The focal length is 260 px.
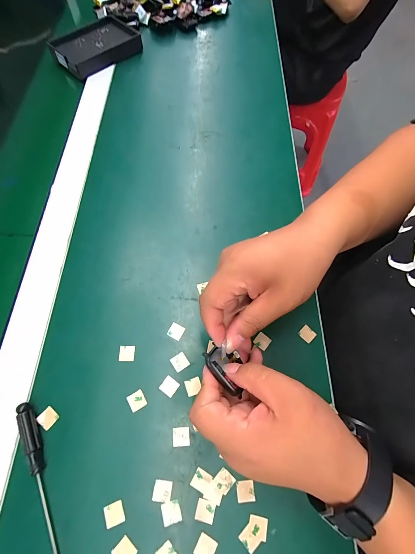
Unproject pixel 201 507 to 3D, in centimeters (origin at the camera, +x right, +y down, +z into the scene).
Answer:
(-0.5, 19.9, 22.3)

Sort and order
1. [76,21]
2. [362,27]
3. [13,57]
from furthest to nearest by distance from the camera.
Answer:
1. [76,21]
2. [13,57]
3. [362,27]

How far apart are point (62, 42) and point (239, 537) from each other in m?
0.731

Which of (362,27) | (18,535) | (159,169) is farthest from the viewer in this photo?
(362,27)

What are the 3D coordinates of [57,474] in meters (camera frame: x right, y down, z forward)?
(-0.133, 0.174, 0.226)

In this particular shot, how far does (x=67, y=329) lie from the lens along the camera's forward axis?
0.272m

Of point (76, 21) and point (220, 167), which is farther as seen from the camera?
point (76, 21)

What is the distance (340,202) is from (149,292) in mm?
215

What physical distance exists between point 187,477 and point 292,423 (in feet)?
0.388

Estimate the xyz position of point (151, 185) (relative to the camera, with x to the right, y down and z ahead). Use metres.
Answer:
(-0.077, -0.126, 0.364)

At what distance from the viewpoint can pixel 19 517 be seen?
0.212 m

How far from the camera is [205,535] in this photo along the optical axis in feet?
0.711

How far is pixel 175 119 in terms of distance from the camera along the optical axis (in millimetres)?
424

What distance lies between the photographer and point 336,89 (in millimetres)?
955

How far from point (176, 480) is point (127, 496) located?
1.70 inches

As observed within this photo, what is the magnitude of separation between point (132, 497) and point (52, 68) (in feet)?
2.133

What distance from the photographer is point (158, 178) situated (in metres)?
0.369

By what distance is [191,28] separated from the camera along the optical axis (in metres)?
0.529

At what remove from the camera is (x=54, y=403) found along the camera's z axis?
249mm

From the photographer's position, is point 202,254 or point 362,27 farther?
point 362,27

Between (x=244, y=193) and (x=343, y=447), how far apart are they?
0.307m

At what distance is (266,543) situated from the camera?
0.708ft

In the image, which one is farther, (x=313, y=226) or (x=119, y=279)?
(x=119, y=279)
